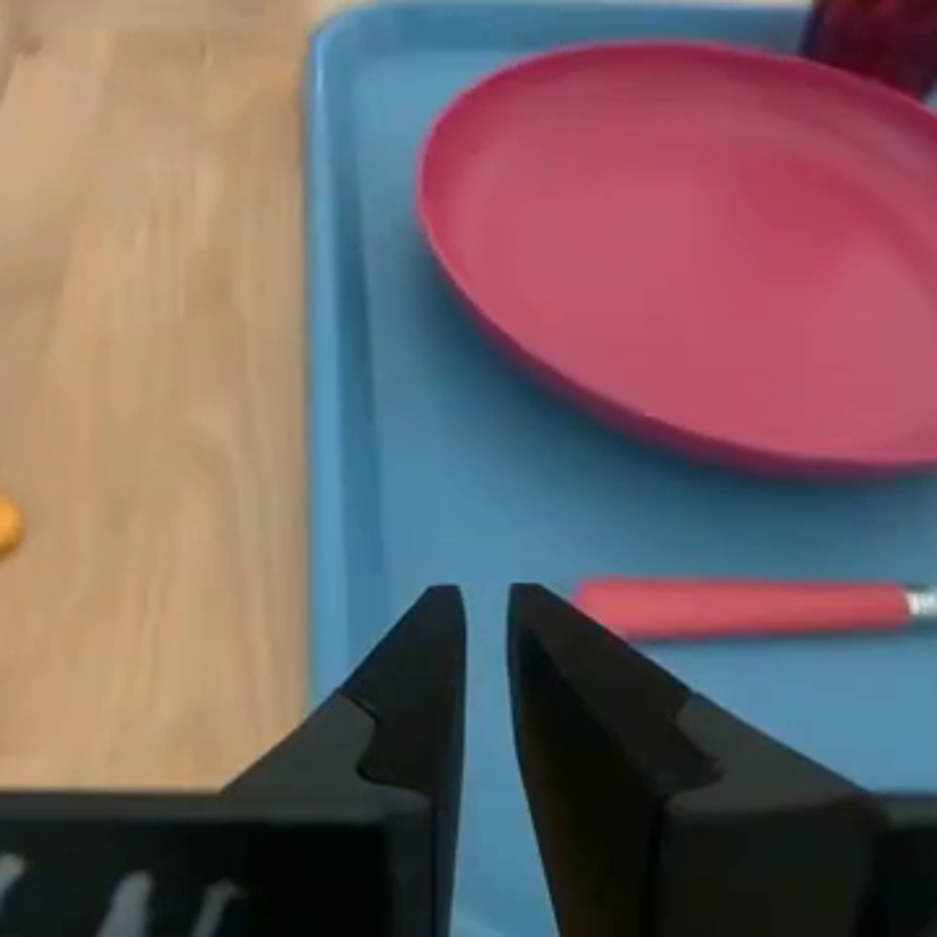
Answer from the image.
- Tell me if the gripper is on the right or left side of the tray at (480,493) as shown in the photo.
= left
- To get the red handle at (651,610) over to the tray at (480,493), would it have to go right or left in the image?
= left
